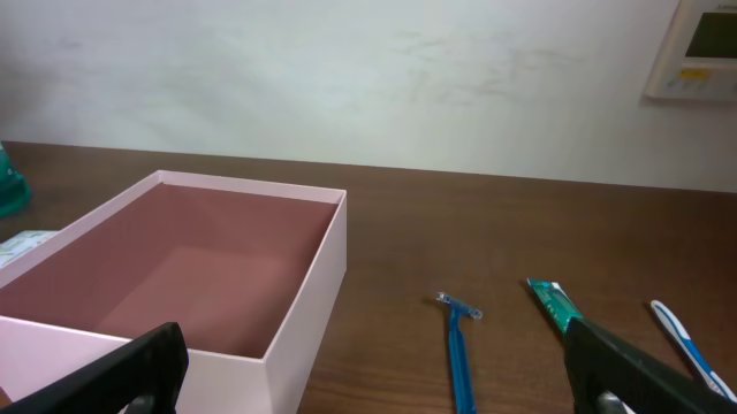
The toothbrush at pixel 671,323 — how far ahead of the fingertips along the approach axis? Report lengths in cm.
18.2cm.
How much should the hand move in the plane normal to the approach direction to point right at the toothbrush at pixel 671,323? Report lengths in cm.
26.7cm to the right, 15.7cm down.
